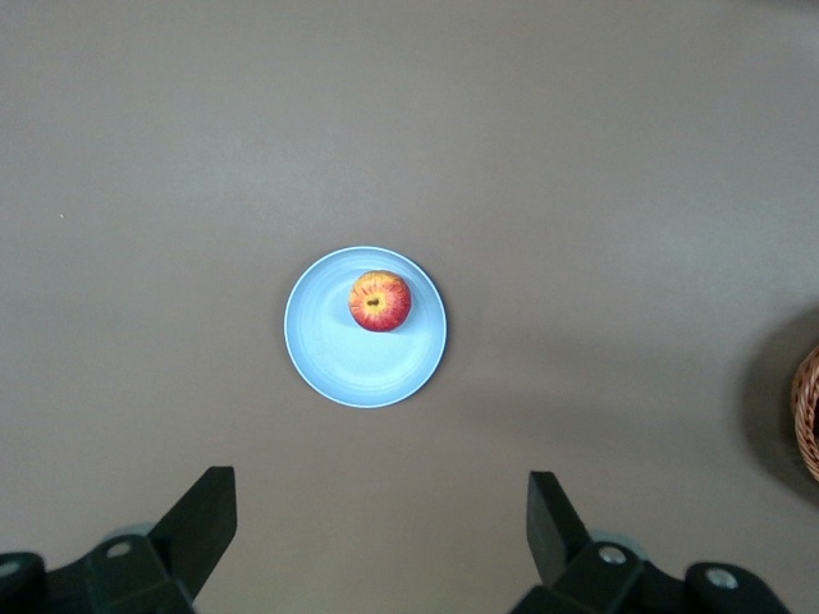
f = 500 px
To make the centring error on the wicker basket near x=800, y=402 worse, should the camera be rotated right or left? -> left
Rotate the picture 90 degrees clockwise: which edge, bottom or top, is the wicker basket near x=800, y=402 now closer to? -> bottom
